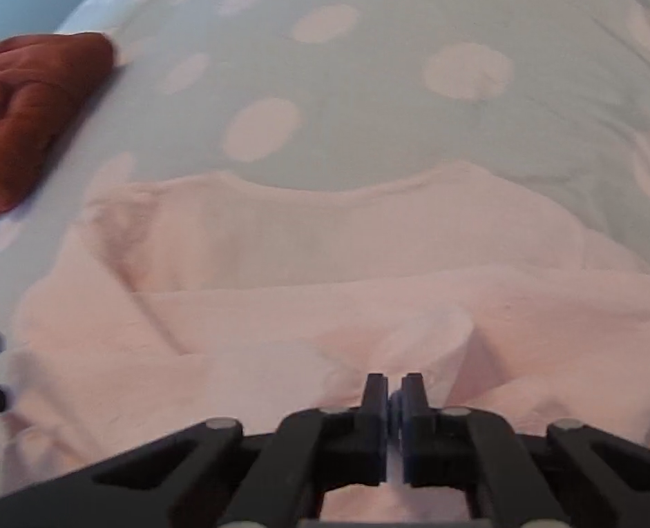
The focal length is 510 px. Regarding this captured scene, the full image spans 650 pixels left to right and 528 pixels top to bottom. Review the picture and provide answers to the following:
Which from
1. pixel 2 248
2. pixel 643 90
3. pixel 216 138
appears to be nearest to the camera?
pixel 643 90

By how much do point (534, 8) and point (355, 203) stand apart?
0.799 ft

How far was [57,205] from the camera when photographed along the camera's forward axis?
1.700 ft

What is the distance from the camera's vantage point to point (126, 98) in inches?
22.98

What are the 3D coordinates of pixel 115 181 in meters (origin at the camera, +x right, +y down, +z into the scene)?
(-0.212, -0.081, 0.486)

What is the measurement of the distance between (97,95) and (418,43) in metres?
0.450

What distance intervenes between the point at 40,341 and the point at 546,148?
380 millimetres

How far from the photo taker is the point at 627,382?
0.190 m

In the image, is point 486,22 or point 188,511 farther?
point 486,22

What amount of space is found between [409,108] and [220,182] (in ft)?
0.528

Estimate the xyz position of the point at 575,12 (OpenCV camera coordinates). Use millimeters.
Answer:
(204, -214, 361)

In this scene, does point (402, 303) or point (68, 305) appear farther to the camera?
point (68, 305)

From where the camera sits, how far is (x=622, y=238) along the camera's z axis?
0.252 metres

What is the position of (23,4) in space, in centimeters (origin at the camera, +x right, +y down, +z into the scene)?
(-120.3, -97.8, 156.6)

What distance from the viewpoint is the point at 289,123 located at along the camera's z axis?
1.377ft

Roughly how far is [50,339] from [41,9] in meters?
1.913

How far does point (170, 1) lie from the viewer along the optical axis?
0.730 m

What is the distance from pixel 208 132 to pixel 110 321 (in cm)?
21.0

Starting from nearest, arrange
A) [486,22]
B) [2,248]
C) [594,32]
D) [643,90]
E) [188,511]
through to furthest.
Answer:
[188,511] < [643,90] < [594,32] < [486,22] < [2,248]

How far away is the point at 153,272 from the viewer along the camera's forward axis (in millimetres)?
390

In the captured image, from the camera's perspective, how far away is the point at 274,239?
356 mm

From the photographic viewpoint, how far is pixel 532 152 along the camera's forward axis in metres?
0.307

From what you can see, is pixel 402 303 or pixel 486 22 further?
pixel 486 22
